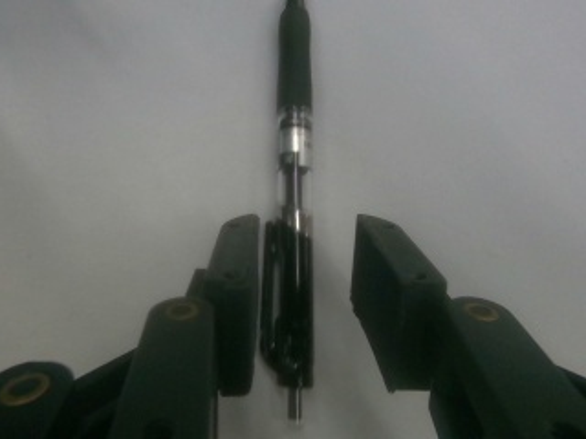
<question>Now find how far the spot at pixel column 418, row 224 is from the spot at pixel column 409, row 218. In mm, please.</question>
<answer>4 millimeters</answer>
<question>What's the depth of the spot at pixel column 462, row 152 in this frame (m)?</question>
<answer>0.146 meters</answer>
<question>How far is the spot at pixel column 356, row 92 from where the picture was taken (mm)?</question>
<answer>147 millimeters</answer>
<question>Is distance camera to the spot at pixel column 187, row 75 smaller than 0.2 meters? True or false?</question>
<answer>true</answer>
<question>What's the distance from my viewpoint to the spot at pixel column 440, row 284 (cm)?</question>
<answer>7.3 centimeters</answer>
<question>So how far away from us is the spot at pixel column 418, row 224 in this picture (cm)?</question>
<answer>13.9 centimeters</answer>
